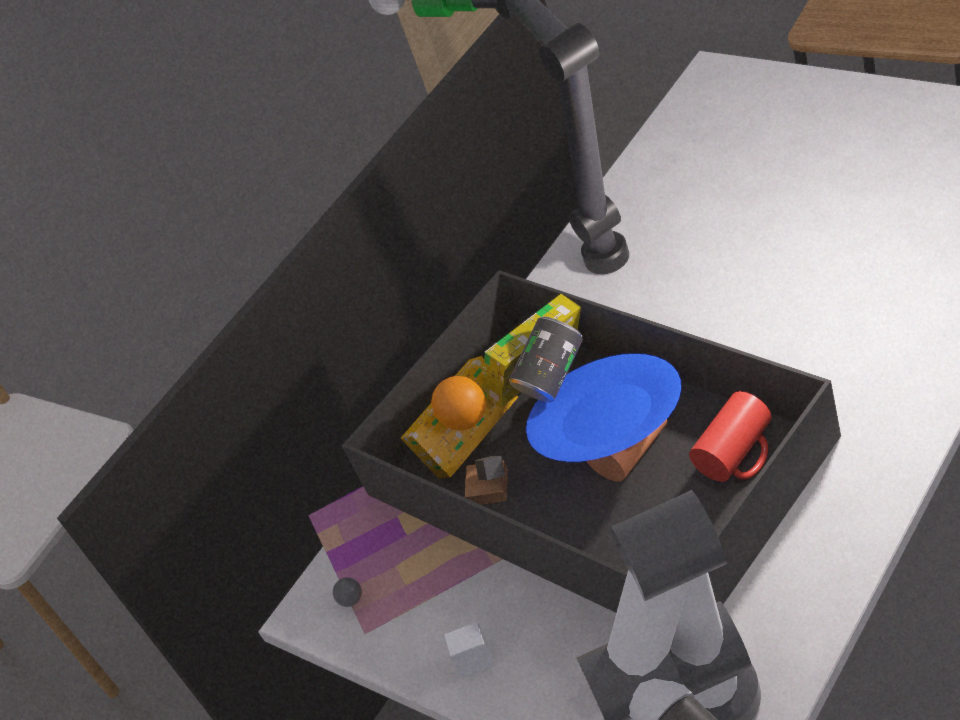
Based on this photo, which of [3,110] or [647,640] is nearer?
[647,640]

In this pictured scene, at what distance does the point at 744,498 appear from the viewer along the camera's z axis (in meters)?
2.022

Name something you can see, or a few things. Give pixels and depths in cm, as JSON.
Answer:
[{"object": "can", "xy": [546, 359], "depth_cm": 225.1}, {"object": "plate", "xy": [604, 408], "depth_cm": 225.8}]

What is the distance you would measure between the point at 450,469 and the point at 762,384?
483 millimetres

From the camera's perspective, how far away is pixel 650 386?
88.64 inches

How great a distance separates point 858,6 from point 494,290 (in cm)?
159.8

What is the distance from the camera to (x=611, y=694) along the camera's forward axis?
1748 mm

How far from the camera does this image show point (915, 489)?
210.3 cm

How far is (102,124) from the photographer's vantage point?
5099 mm

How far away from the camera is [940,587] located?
3018 millimetres

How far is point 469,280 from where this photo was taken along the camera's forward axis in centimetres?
309.2

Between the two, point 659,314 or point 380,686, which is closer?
point 380,686

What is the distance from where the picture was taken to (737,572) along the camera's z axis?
206.8cm

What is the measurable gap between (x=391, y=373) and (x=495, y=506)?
717mm

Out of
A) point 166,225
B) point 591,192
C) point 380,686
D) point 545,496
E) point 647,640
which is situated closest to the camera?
point 647,640

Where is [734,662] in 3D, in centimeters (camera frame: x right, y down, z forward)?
(30.7, 36.5, 185.6)

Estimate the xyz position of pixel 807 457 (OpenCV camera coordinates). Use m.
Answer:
(0.454, 0.135, 2.133)

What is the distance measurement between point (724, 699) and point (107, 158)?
11.639ft
